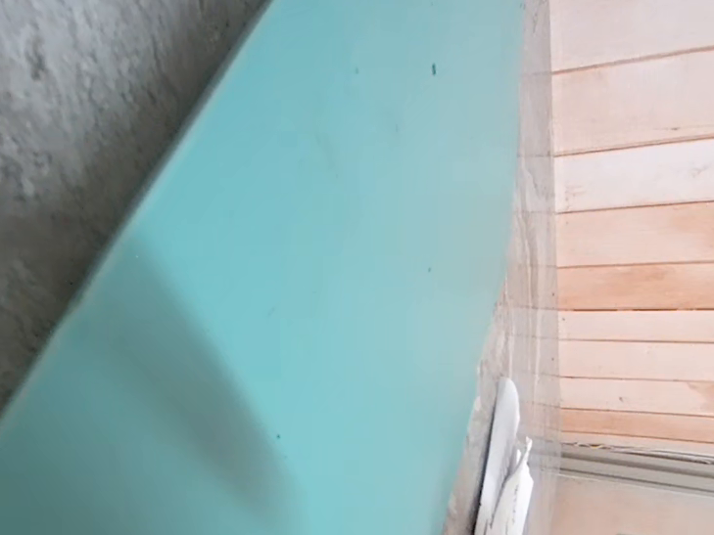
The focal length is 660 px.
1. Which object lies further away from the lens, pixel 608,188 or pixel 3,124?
Pixel 608,188.
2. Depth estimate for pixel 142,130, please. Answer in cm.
About 11.1 cm.
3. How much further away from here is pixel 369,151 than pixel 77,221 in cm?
About 7.5 cm.
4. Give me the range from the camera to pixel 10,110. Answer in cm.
About 8.7 cm.
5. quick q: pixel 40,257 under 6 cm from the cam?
No.
